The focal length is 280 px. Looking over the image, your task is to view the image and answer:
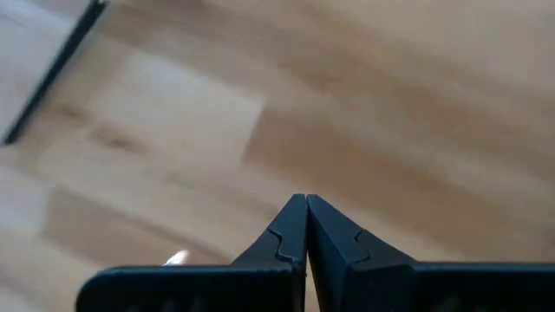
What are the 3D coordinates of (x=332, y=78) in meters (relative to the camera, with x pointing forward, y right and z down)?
(0.133, 0.024, -0.037)

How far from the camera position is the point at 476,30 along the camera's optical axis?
0.398 ft

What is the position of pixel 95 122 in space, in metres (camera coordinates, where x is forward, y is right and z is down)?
(0.154, -0.103, -0.019)

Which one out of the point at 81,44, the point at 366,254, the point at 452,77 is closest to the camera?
the point at 366,254

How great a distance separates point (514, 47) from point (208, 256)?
0.594 feet

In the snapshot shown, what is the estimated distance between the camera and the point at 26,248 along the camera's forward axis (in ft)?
0.581

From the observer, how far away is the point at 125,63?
0.145m

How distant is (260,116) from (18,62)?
0.454 feet

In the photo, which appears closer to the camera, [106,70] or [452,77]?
[452,77]

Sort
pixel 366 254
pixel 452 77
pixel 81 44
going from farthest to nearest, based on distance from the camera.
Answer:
pixel 81 44, pixel 452 77, pixel 366 254

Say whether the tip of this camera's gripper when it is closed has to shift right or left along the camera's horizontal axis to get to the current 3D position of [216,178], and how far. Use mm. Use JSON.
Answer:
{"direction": "left", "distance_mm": 46}

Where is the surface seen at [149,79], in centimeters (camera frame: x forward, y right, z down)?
(14.5, -6.9, -4.0)

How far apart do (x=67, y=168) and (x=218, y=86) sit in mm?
105

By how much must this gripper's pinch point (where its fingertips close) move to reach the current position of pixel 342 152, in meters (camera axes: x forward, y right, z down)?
(0.030, 0.019, -0.021)

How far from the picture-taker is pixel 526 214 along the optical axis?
0.437ft

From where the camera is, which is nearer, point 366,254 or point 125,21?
point 366,254

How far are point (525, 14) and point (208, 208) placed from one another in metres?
0.172

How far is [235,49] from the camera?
136 millimetres

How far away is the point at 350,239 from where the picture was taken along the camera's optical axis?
0.069m

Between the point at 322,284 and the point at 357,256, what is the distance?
2.5cm

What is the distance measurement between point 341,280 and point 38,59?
189mm

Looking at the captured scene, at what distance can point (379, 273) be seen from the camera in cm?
4.7

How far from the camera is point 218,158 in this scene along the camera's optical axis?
14.8 centimetres

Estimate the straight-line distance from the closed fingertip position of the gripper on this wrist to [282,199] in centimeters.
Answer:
4.0

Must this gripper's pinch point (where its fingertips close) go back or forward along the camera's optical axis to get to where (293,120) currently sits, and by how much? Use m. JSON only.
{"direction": "forward", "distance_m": 0.030}

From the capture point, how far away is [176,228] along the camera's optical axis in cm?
16.0
